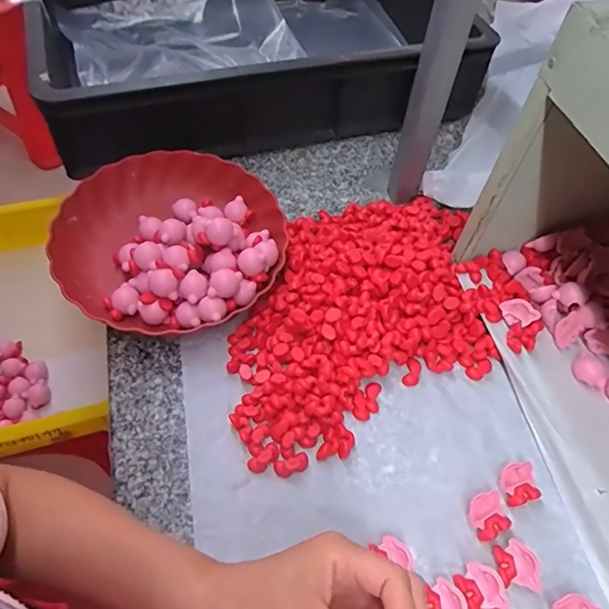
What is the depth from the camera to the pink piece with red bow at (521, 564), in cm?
41.3
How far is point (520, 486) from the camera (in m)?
0.444
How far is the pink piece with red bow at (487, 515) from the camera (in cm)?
43.5
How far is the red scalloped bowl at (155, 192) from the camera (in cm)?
56.1
